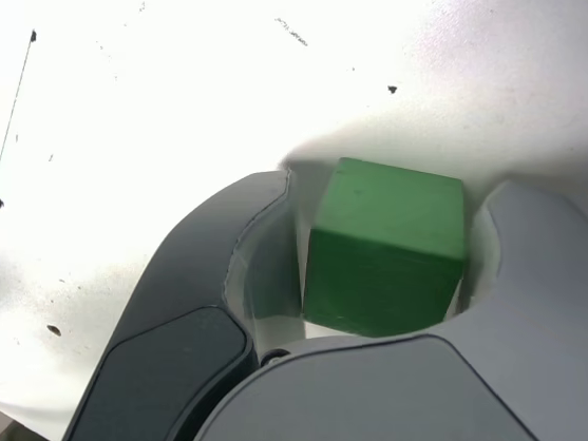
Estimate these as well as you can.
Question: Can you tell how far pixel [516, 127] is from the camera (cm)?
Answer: About 11.7 cm from the camera.

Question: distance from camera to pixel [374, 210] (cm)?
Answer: It's roughly 11.3 cm from the lens.

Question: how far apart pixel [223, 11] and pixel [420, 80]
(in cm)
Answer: My estimate is 6.1 cm.

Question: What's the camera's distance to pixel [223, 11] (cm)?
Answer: That's 12.0 cm.

